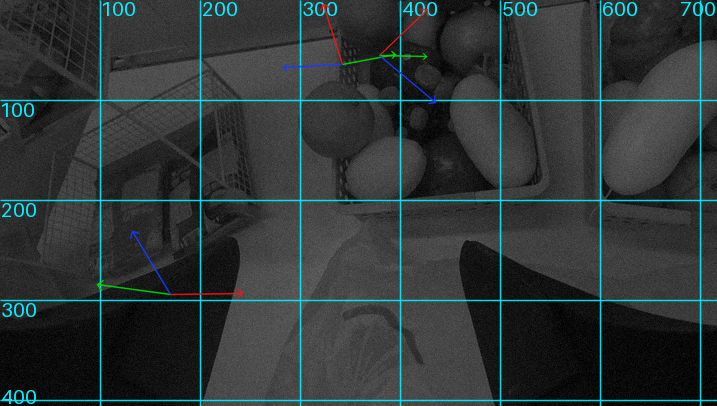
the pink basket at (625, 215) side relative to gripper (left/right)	right
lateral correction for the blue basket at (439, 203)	right
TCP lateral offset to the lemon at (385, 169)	right: 3 centimeters
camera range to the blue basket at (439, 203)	35 centimeters
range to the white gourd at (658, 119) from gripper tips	28 centimeters
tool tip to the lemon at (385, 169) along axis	17 centimeters
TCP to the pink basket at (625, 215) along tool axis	10 centimeters
